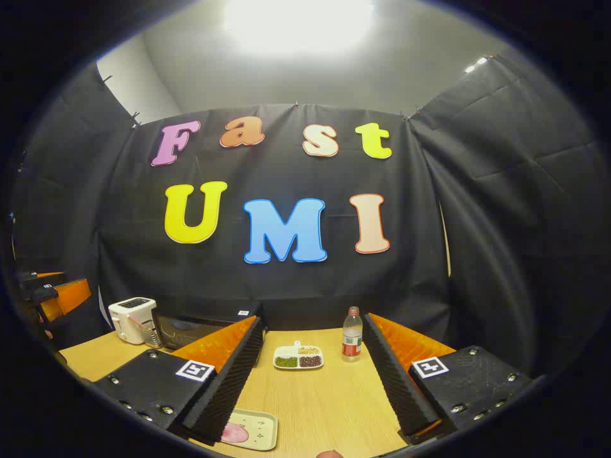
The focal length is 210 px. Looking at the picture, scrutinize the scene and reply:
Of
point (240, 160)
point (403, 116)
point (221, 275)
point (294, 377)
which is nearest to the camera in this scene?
point (294, 377)

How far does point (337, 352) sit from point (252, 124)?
51.85 inches

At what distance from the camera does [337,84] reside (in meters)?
1.687

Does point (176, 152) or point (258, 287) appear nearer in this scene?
point (258, 287)

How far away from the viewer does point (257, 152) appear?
3.140ft

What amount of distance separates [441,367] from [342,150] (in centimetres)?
109.4

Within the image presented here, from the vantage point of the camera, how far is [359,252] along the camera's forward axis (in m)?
0.837

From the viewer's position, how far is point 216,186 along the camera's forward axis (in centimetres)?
86.9

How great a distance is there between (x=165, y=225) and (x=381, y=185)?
1.066 metres

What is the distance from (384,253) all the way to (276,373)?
68.3 centimetres

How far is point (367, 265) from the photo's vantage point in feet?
2.712

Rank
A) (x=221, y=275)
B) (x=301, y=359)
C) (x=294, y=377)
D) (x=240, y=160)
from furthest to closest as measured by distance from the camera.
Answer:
1. (x=240, y=160)
2. (x=221, y=275)
3. (x=301, y=359)
4. (x=294, y=377)

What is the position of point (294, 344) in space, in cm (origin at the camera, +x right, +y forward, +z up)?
(-4.4, 64.1, -48.1)

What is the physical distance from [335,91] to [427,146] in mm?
1551

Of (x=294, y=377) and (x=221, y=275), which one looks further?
(x=221, y=275)

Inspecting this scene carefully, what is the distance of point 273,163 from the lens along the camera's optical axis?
941mm

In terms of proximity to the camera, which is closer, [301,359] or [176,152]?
[301,359]

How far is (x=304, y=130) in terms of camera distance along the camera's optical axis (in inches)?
40.66

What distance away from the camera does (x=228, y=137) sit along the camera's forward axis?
990mm

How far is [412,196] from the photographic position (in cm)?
89.4

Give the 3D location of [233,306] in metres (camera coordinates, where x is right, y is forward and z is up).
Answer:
(-0.237, 0.597, -0.288)

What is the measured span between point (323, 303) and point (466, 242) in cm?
69.4

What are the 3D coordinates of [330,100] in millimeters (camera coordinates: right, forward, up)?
(282, 1941, 1719)
